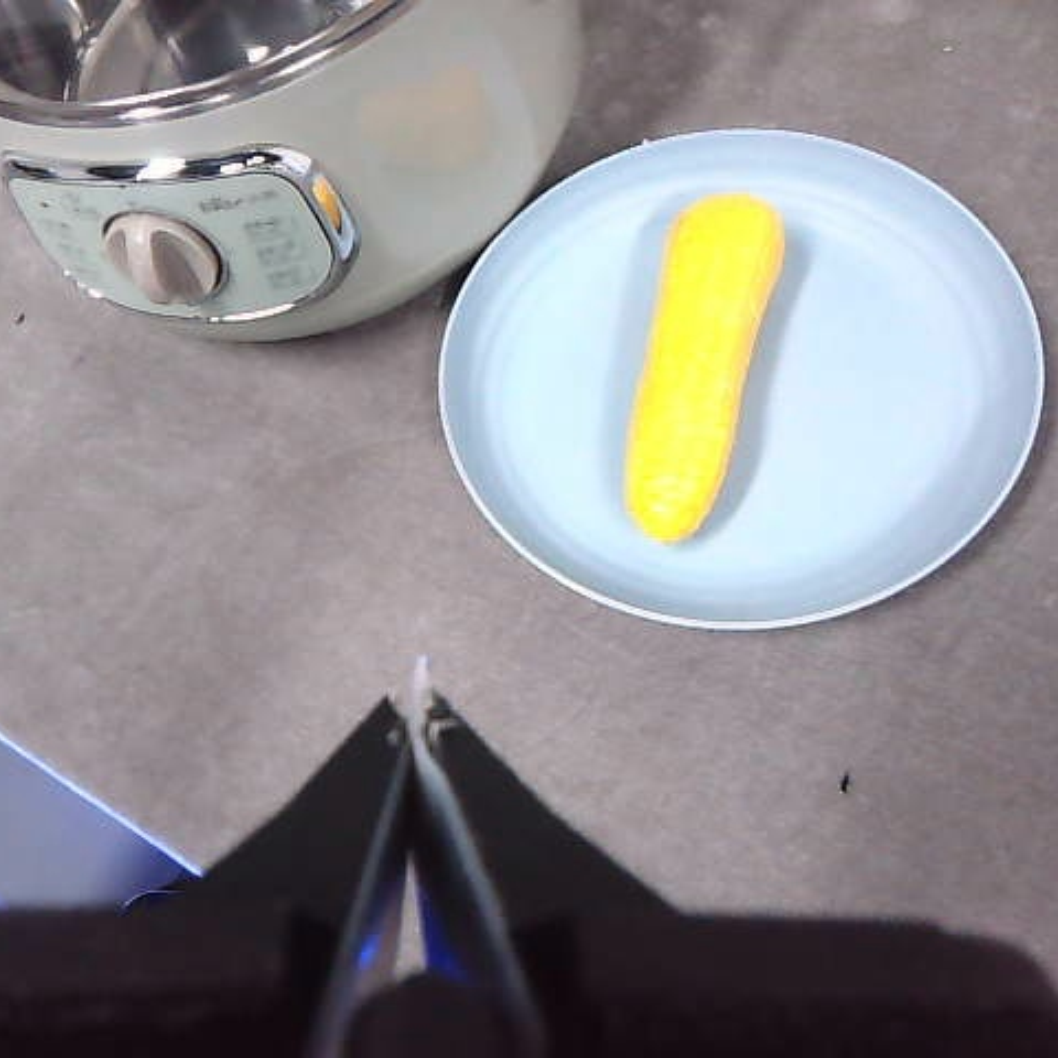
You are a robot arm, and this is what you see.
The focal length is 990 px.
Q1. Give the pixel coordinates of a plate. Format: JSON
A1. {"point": [929, 331]}

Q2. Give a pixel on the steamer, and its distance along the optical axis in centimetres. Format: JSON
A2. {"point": [419, 177], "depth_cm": 34.5}

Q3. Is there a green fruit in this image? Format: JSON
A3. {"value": false}

